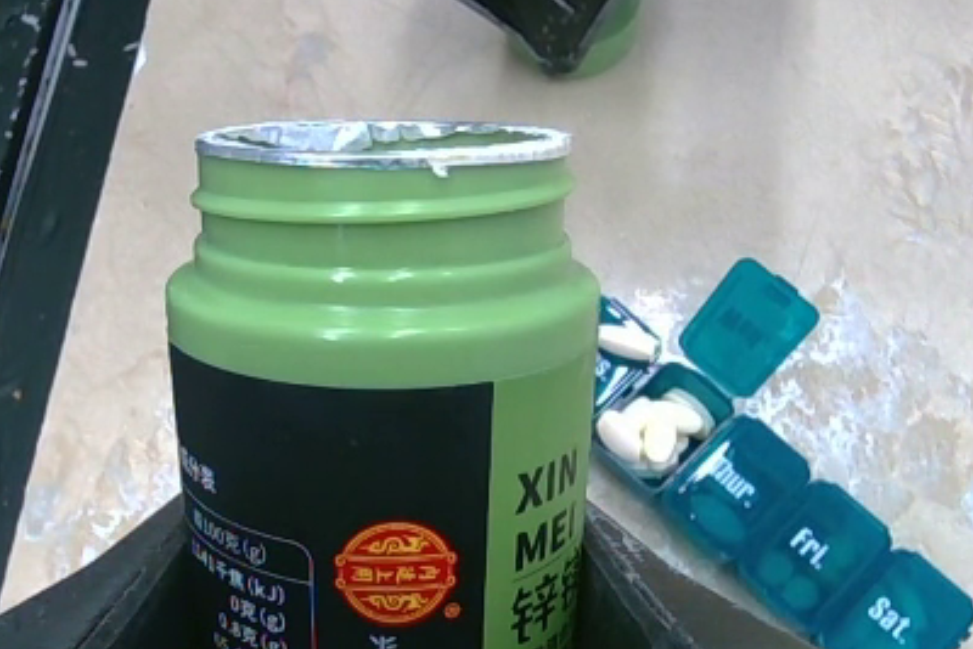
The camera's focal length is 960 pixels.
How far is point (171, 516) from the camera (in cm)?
12.9
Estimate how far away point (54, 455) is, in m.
0.330
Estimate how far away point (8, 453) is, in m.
0.339
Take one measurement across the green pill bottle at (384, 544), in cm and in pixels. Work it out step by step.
True span ≈ 4.4 cm
Endpoints: (190, 544), (580, 544)
Span in pixels = 580 − 190 = 390 px
